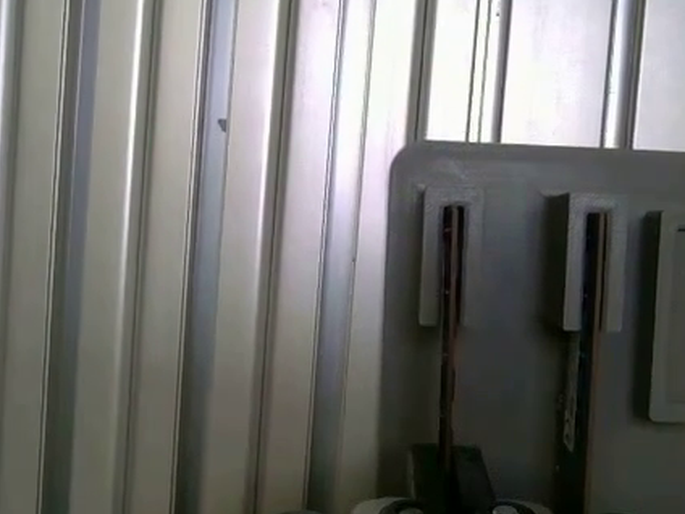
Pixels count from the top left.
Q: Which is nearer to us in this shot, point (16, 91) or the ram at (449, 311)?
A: Looks like the ram at (449, 311).
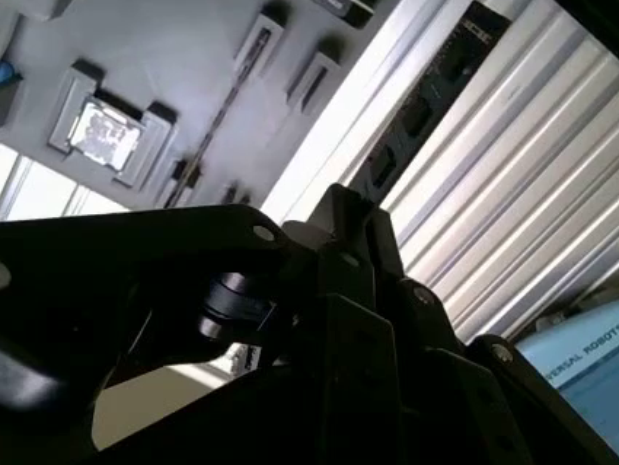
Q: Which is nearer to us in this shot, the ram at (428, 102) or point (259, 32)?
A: Looks like the ram at (428, 102).
